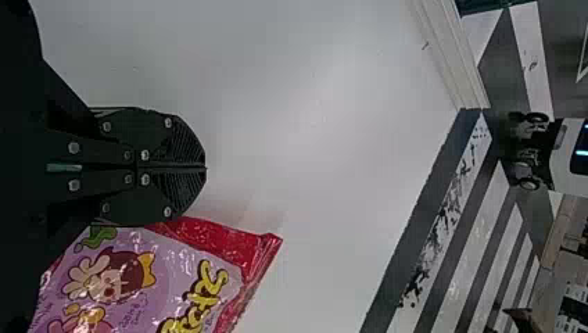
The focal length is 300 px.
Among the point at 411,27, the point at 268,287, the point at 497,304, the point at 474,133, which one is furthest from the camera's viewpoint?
the point at 497,304

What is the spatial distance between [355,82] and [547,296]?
23.174 ft

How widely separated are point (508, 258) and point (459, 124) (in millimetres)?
2424

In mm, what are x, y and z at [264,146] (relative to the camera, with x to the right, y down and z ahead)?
(-29, -16, 256)

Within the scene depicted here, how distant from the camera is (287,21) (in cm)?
25.2

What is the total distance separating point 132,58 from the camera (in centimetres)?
18.5

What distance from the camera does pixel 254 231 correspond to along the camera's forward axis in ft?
0.864

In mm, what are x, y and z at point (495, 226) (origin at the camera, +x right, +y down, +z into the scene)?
(2038, 638, 3092)

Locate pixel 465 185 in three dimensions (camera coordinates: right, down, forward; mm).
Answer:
(1343, 161, 2417)

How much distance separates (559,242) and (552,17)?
367.5 cm

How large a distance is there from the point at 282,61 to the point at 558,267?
259.93 inches

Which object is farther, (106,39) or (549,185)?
(549,185)

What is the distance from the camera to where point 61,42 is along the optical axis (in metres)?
0.163

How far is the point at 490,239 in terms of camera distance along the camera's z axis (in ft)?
9.989

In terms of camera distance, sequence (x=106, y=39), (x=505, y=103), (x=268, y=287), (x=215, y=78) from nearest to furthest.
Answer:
1. (x=106, y=39)
2. (x=215, y=78)
3. (x=268, y=287)
4. (x=505, y=103)

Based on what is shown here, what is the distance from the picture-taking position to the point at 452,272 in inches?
100.24

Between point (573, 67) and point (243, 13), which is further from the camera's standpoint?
point (573, 67)

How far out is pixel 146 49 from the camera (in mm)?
189

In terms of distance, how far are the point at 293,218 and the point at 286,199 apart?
0.022m

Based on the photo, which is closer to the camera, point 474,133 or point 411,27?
point 411,27

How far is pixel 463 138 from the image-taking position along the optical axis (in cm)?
225.0

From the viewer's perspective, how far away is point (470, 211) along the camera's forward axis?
2580mm

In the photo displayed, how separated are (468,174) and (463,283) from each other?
109.9 cm
